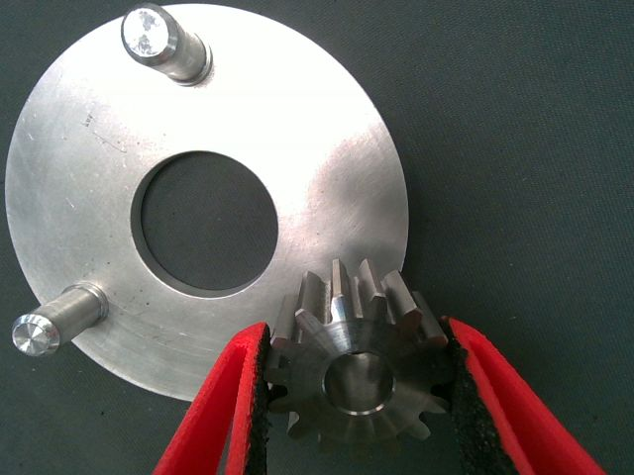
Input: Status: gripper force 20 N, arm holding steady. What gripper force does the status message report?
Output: 20 N
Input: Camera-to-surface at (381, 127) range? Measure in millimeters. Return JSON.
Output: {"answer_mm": 119}
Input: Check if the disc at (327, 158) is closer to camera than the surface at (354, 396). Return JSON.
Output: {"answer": false}
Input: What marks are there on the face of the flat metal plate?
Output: Small scratches
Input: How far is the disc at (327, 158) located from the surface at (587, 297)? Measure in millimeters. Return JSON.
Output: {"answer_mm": 108}
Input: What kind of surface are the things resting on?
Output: A dark, fabric-like surface
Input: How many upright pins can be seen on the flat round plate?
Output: Two pins can be seen on the plate.
